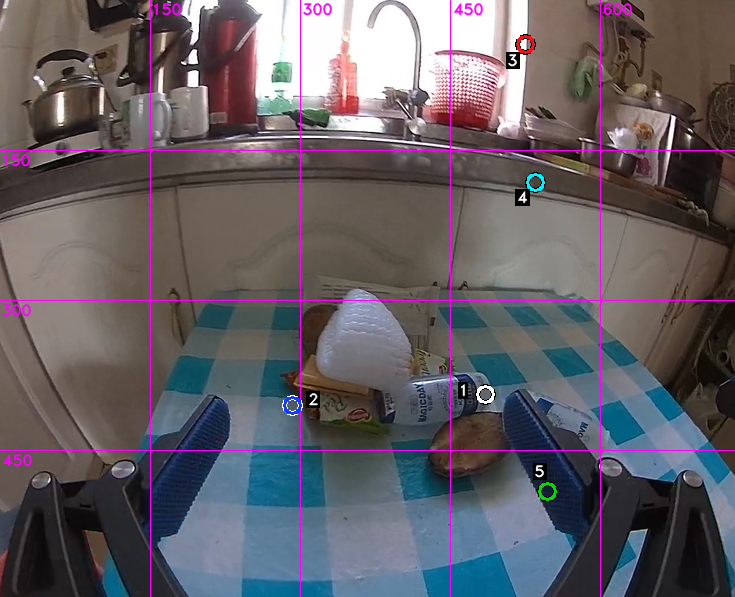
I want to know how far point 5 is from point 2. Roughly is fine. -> 248 millimeters
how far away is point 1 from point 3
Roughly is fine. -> 1123 millimeters
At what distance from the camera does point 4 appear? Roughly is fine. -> 447 millimeters
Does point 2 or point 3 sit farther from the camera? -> point 3
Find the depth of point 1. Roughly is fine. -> 267 millimeters
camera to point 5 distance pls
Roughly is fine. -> 74 millimeters
